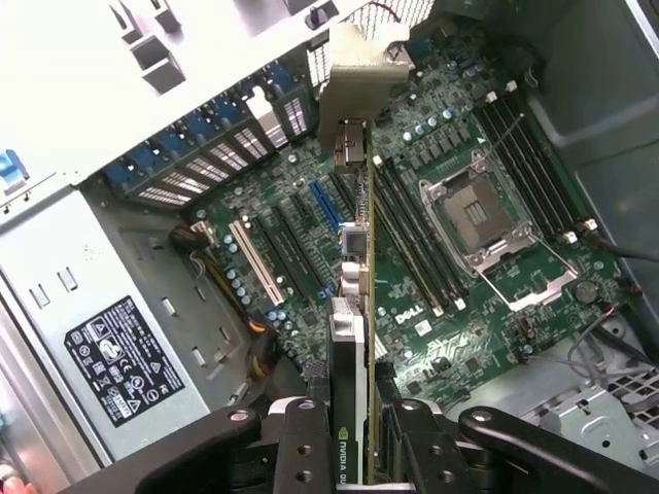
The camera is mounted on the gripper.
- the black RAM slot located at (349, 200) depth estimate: 37.1cm
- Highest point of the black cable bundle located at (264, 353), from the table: 8.9cm
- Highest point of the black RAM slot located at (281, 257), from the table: 2.8cm
